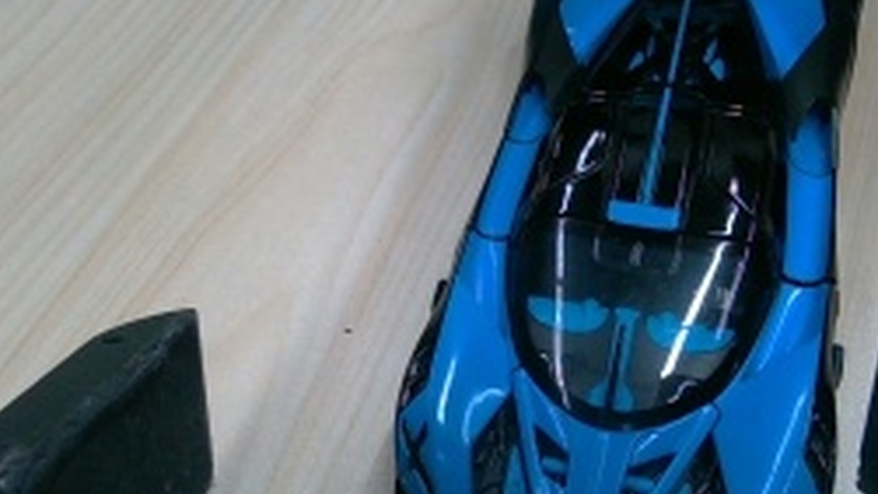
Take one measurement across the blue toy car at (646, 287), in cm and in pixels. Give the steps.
Actual size ~ 6.3 cm
Edges: (453, 273), (833, 301)
Size in pixels = sqrt((833 - 453)**2 + (301 - 273)**2) = 381 px
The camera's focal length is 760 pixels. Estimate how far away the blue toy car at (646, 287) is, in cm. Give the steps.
Depth = focal length * actual size / size in pixels = 760 * 6.3 / 381 = 12.6 cm
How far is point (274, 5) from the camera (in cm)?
22.2
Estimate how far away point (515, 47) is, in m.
0.197
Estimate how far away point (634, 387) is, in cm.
11.7
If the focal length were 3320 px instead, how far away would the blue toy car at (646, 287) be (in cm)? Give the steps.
Depth = focal length * actual size / size in pixels = 3320 * 6.3 / 381 = 54.9 cm
